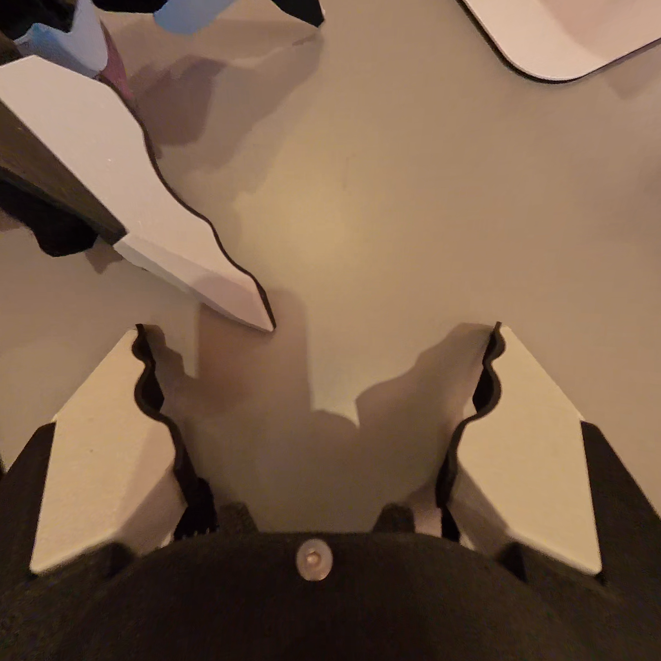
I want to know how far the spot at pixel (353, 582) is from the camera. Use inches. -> Maybe 1.8 in.
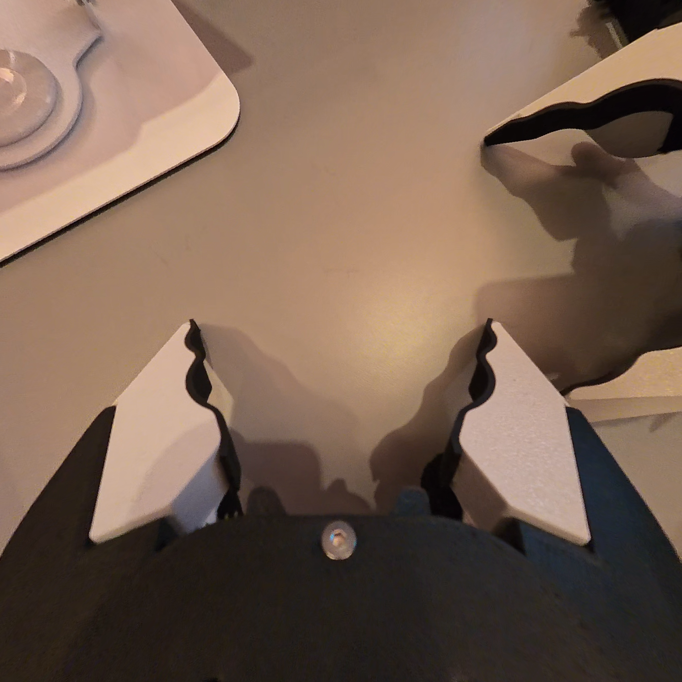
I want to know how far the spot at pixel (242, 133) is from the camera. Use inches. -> Maybe 6.5 in.
